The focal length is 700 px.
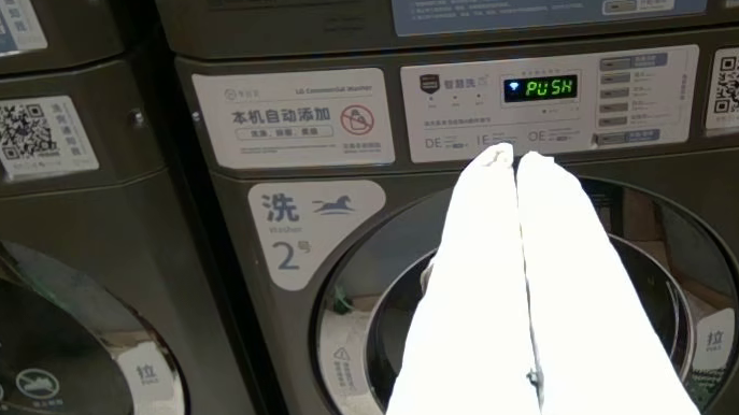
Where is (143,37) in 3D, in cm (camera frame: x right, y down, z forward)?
(-22.7, -17.3, 75.1)

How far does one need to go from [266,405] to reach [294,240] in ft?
1.255

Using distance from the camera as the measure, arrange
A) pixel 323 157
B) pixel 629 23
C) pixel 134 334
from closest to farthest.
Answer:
pixel 629 23
pixel 323 157
pixel 134 334

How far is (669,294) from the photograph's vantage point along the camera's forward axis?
0.817 m

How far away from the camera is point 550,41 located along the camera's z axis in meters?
0.642

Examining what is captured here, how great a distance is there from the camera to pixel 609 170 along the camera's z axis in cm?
71.7

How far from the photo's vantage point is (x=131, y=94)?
757mm

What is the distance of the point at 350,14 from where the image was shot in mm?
649

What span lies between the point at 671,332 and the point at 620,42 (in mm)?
402

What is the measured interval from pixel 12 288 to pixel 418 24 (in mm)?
605

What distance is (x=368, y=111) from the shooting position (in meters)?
0.703

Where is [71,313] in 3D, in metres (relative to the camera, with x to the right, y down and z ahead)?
(-0.366, 0.132, 0.918)

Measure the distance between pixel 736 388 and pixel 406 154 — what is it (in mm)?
575

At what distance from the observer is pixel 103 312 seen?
913 mm

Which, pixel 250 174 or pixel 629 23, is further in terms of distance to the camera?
pixel 250 174

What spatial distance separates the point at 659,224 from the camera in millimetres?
758

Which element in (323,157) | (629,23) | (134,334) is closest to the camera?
(629,23)

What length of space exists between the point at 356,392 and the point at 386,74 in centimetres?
46.3

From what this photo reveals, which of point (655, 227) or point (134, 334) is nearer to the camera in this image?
point (655, 227)

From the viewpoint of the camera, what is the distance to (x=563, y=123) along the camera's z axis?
2.258 feet

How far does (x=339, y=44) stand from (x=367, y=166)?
0.439ft

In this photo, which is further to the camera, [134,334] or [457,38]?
[134,334]

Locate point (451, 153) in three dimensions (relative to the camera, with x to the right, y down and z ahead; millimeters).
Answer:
(85, -56, 721)
